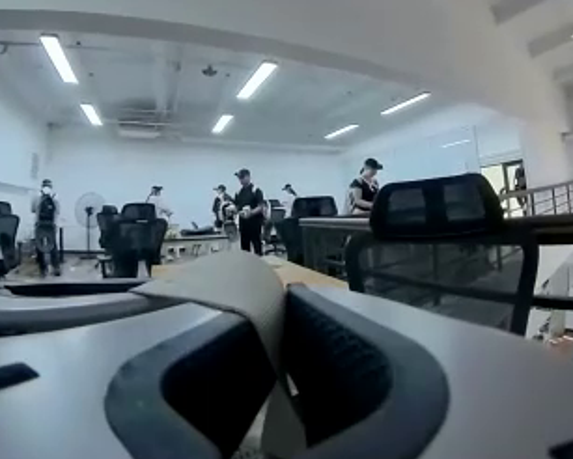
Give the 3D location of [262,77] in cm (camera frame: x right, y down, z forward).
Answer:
(-32.5, -200.2, 335.2)

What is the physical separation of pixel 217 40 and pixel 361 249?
1528 millimetres

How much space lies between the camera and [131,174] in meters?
5.073

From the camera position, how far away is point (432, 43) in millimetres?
2217

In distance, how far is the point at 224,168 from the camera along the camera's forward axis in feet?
18.266

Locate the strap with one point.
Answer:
[237,306]

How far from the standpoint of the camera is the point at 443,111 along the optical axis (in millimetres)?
4379

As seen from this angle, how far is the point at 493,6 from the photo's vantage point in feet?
8.697

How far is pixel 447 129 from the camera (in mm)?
4388

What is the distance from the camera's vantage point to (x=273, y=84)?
4302 millimetres

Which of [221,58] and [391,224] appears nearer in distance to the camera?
[391,224]

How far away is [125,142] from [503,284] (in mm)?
6053

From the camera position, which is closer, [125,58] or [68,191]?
[125,58]

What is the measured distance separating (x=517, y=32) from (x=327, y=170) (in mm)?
4376

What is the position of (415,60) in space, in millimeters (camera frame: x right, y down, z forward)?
(1201, -1466, 2107)

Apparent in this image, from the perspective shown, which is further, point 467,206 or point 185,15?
point 185,15

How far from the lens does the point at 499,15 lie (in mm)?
2678

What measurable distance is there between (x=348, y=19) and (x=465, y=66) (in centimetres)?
173.1
